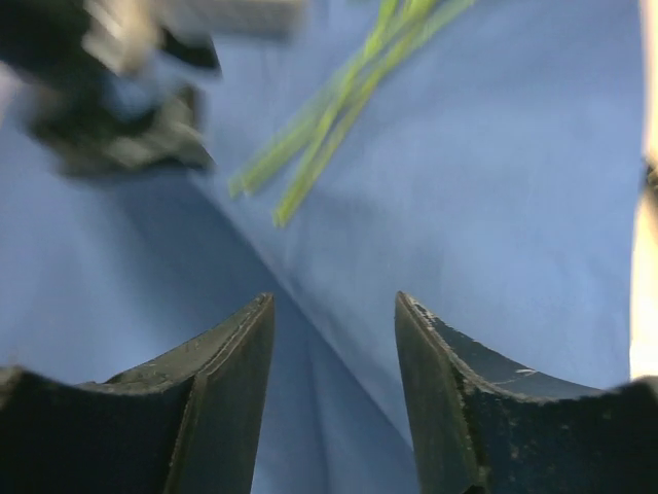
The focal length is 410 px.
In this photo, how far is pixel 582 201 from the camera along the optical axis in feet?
1.038

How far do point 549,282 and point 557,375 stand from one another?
2.74 inches

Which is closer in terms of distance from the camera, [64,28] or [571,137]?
[64,28]

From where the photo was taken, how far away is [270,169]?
0.382 meters

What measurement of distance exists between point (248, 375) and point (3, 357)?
0.308 m

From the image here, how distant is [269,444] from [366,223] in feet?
0.645

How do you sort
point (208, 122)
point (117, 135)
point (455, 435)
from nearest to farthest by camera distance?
1. point (455, 435)
2. point (117, 135)
3. point (208, 122)

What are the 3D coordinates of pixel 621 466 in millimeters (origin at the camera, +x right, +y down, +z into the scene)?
(25, 19, 36)

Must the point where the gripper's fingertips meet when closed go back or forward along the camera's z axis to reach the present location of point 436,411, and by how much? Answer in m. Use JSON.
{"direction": "back", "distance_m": 0.064}

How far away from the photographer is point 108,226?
344 millimetres

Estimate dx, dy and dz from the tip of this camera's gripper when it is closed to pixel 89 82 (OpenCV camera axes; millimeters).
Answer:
(-100, -88, 15)

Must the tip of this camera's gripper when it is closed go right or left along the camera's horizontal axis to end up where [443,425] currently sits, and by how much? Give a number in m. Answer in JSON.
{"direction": "right", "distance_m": 0.023}

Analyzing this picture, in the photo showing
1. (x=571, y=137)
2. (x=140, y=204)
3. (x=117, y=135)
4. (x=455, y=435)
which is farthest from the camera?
(x=140, y=204)

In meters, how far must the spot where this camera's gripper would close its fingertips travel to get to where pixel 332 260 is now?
0.205

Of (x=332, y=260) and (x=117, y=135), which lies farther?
(x=332, y=260)

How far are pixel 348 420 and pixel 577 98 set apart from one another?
32.4cm

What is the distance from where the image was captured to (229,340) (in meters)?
0.097

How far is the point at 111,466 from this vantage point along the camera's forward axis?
0.049 metres

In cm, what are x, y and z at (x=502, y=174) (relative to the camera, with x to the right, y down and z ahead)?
(13.6, -6.5, 33.3)

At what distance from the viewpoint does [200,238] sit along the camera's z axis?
362 mm

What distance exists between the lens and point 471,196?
1.103ft

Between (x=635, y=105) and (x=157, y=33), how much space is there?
0.351 meters

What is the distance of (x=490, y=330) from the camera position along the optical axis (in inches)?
12.44

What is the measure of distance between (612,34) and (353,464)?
0.410m

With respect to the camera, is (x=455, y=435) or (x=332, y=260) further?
(x=332, y=260)

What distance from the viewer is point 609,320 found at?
29.8cm

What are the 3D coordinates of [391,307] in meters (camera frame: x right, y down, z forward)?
(0.045, 0.045, 0.337)
